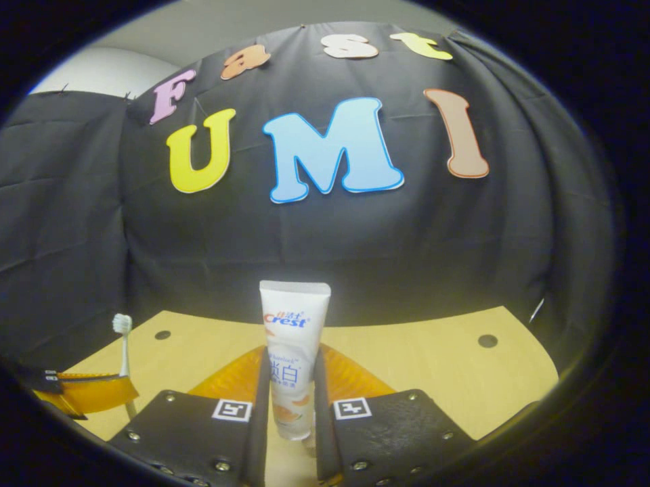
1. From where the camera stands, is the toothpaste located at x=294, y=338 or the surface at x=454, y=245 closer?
toothpaste located at x=294, y=338
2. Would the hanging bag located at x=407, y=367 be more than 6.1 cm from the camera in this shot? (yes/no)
No hanging bag visible
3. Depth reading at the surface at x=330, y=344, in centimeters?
44.6
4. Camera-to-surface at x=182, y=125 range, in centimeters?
58.1
